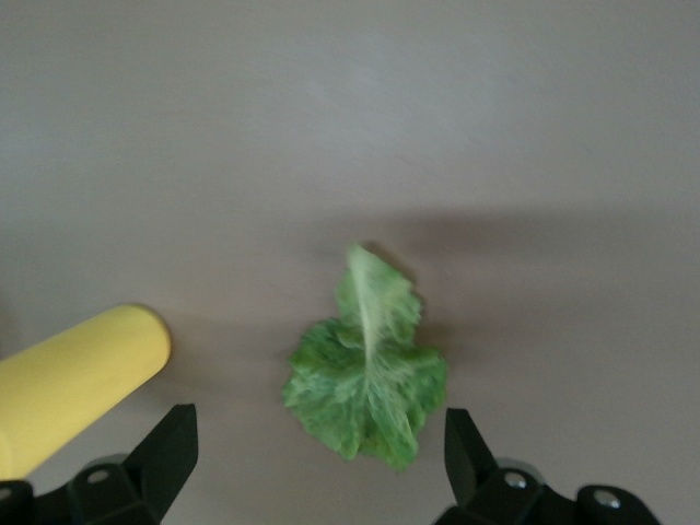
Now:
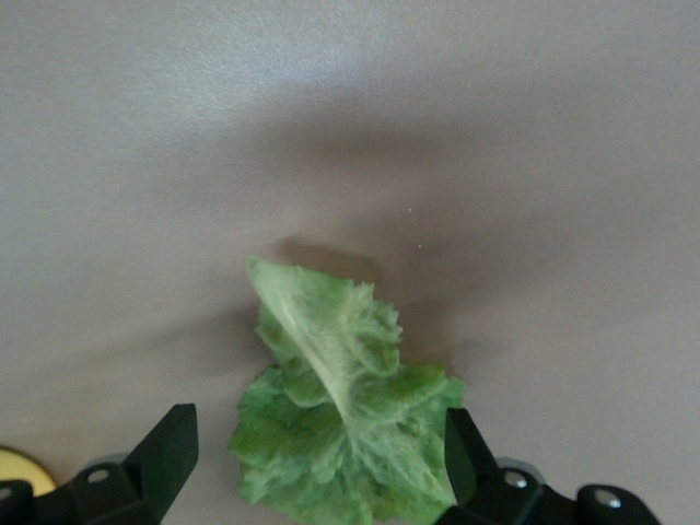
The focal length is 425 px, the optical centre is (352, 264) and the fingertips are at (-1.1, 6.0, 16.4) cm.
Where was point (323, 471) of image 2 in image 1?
[341, 393]
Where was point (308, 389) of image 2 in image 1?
[351, 336]
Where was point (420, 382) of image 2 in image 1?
[421, 354]
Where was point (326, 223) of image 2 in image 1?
[396, 239]
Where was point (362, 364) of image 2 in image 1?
[389, 329]
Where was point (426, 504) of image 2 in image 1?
[398, 442]
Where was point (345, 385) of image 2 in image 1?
[375, 339]
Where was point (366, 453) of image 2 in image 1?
[372, 392]
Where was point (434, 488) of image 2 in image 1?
[408, 433]
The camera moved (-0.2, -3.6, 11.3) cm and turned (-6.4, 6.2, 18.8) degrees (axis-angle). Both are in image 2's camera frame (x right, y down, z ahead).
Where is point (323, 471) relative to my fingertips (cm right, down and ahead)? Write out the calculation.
In image 1: (341, 393)
Lens distortion: small
Without the rotation = (341, 393) rotated by (6.4, -6.2, -18.8) degrees = (330, 348)
Parallax in y = 348 - 471 = -123 px
Pixels from centre = 348 - 264 = 84 px
Depth = (focal length · move down - pixels from centre · move ahead) / parallax = (425 · (-3.6) - 84 · 11.3) / (-123) = (-1530 - 949.2) / (-123) = -2479.2 / (-123) = 20.2 cm
Right of the camera ≈ -1.4 cm
Down from the camera ≈ 10.0 cm
From the fingertips = (right, down, depth) - fingertips = (-1.4, 10.0, 20.2) - (-1.1, 6.0, 16.4) = (-0.3, 4.0, 3.8) cm
Between the fingers? no
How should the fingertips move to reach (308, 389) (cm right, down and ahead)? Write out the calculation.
In image 1: (351, 336)
Lens distortion: small
Without the rotation = (351, 336) rotated by (6.4, -6.2, -18.8) degrees = (321, 293)
Parallax in y = 293 - 389 = -96 px
Pixels from centre = 293 - 264 = 29 px
Depth = (focal length · move down - pixels from centre · move ahead) / parallax = (425 · (-3.6) - 29 · 11.3) / (-96) = (-1530 - 327.7) / (-96) = -1857.7 / (-96) = 19.4 cm
Right of the camera = (x - centre x) · depth / focal length = (308 - 352) · 19.4 / 425 = -2.0 cm
Down from the camera = (y - centre y) · depth / focal length = (389 - 264) · 19.4 / 425 = 5.7 cm
From the fingertips = (right, down, depth) - fingertips = (-2.0, 5.7, 19.4) - (-1.1, 6.0, 16.4) = (-0.9, -0.3, 3.0) cm
Between the fingers? no
